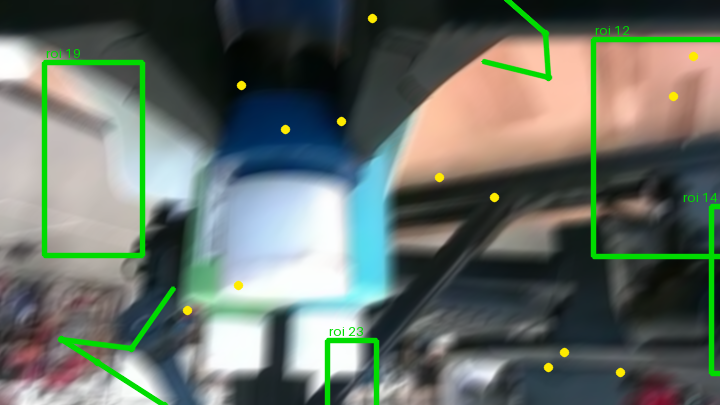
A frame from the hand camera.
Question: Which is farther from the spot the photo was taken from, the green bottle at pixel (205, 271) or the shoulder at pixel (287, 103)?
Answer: the green bottle

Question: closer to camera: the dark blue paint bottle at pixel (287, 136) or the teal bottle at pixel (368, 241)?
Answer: the dark blue paint bottle

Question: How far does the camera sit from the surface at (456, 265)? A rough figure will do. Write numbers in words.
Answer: four hundred twenty-five millimetres

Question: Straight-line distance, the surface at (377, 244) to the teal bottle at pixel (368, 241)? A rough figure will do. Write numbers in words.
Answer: five millimetres

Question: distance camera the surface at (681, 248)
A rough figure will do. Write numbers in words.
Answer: three hundred fifty-four millimetres

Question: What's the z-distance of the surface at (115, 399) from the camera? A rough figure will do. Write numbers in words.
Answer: four thousand five hundred twenty-four millimetres

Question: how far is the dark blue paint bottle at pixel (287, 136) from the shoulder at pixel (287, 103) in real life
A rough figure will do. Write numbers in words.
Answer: seven millimetres

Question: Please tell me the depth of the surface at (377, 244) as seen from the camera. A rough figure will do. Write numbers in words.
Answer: one hundred eighty-six millimetres

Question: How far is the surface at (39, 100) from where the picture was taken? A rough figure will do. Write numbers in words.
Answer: three hundred nineteen millimetres

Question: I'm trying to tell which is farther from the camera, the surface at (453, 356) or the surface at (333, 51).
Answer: the surface at (453, 356)

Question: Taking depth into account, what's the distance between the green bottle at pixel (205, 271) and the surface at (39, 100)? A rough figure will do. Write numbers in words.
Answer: two hundred sixteen millimetres

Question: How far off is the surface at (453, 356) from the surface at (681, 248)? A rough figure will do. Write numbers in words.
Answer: seven hundred seventy-five millimetres

